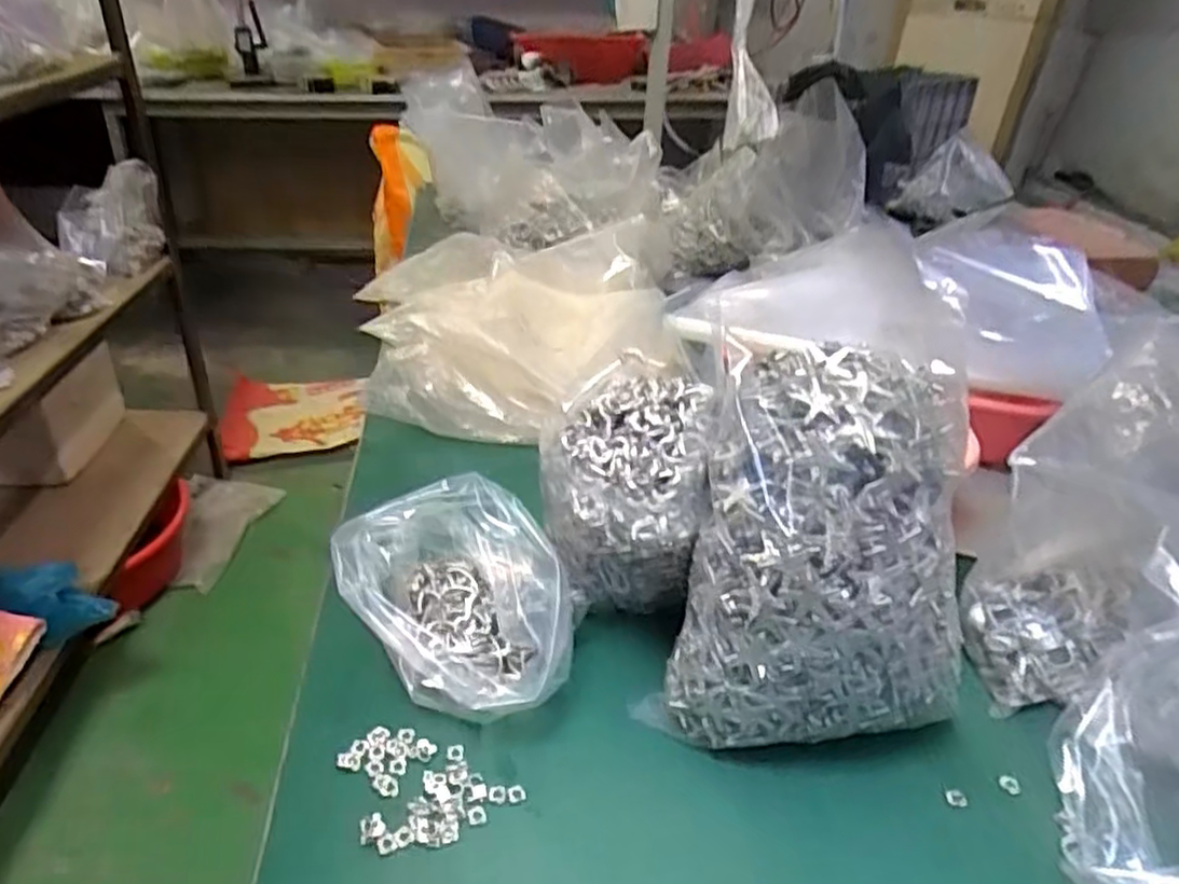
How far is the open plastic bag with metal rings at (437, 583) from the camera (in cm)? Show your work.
Edges: (398, 496), (538, 706)
True span: about 15.9 cm
Span in the image = sqrt((538 - 398)^2 + (706 - 496)^2) = 252 px
Focal length: about 770 px
Depth = focal length * true span / span in the image = 770 * 15.9 / 252 = 48.6 cm
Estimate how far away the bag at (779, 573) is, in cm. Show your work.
Edges: (797, 349), (797, 744)
True span: about 22.5 cm
Span in the image = 744 - 349 = 395 px
Depth = focal length * true span / span in the image = 770 * 22.5 / 395 = 43.9 cm
